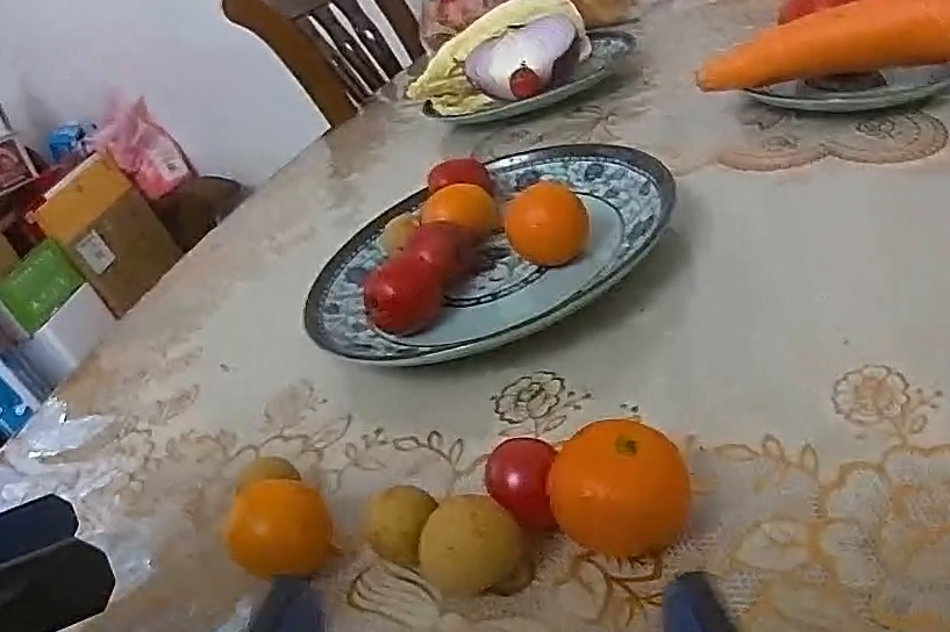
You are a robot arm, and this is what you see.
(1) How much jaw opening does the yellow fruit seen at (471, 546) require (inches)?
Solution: About 1.1in across.
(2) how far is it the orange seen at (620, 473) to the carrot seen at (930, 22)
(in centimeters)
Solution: Around 31.0cm, point to point.
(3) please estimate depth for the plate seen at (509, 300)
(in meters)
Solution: The camera is 0.291m from the plate seen at (509, 300).
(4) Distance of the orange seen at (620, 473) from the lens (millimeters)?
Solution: The camera is 167mm from the orange seen at (620, 473).
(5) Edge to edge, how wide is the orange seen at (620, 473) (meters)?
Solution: 0.035m or so.
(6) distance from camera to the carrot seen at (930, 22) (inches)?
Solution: Looks like 11.1in.
